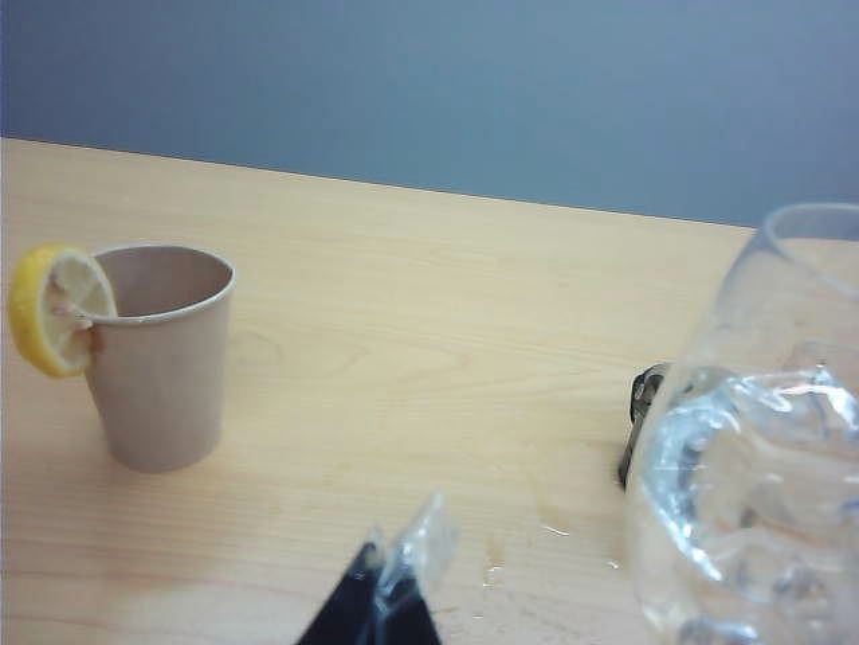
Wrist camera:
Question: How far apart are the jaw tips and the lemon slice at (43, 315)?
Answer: Something like 19.4 centimetres.

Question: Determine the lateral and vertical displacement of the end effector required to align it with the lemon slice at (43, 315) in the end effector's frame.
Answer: Shift 13.9 centimetres left and 2.7 centimetres down.

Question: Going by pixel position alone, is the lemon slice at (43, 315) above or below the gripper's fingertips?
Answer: The lemon slice at (43, 315) appears above the gripper's fingertips in the photo.

